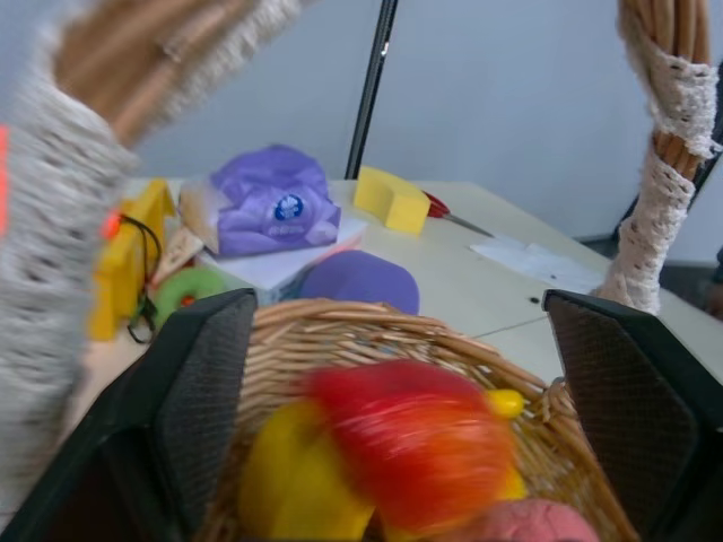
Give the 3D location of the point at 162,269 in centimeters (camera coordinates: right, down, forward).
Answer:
(-15.7, -0.2, 35.2)

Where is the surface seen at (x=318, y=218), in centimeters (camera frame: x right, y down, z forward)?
(-4.0, -5.0, 41.4)

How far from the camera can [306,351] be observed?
0.762 ft

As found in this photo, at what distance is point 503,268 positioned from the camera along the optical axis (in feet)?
1.91

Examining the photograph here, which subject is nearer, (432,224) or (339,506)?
(339,506)

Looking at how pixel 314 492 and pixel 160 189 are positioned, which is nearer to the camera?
pixel 314 492

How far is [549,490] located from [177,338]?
0.18 m

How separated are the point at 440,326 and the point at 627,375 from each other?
0.490ft

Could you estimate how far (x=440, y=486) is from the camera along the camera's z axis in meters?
0.13

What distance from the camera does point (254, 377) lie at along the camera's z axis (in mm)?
225

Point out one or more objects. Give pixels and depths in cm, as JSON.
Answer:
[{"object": "blurred red-and-yellow mango", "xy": [411, 442], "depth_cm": 13.6}]

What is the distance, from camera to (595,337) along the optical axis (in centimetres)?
8.3

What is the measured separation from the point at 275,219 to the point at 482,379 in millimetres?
237

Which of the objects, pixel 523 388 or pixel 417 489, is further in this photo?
pixel 523 388

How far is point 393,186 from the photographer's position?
61.2 centimetres

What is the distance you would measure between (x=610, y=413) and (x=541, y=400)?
0.419 ft

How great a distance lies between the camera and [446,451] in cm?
13.5

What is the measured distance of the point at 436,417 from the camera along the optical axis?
14.0cm
